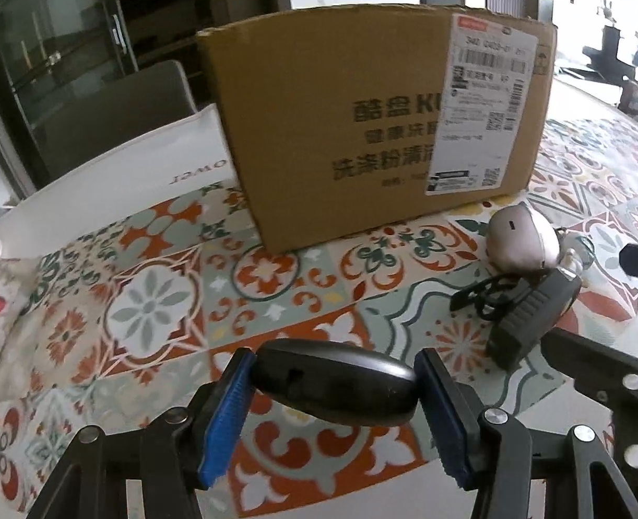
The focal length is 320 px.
<question>Checking: how far is the spot at pixel (400, 247) from my camera right now in cm? Tell me briefly.</question>
<answer>Estimated at 21.9 cm.</answer>
<question>How far away from the viewer does the spot at pixel (536, 321) sit in cm? Tell me briefly.</question>
<answer>The spot at pixel (536, 321) sits about 13.3 cm away.</answer>
<question>what depth is the spot at pixel (258, 62) at
Answer in cm. Tell me briefly.</question>
<answer>Roughly 13.3 cm from the viewpoint.</answer>
<question>Is the spot at pixel (280, 83) set back farther from the camera than the spot at pixel (247, 5)?</question>
<answer>No.</answer>
<question>Along the viewing direction, how far away is the spot at pixel (324, 203) in cm? Tell me briefly.</question>
<answer>Somewhere near 20.2 cm.</answer>
<question>need distance the spot at pixel (536, 321) to the spot at pixel (280, 83)
Answer in cm. Tell me briefly.</question>
<answer>Around 17.6 cm, point to point.</answer>
<question>how far between the spot at pixel (400, 247) and the spot at pixel (258, 62)
Answer in cm. Tell me briefly.</question>
<answer>Around 15.0 cm, point to point.</answer>
<question>what's the real distance the spot at pixel (252, 127) to the spot at pixel (247, 5)
Answer in cm. Tell me briefly.</question>
<answer>Roughly 151.3 cm.</answer>
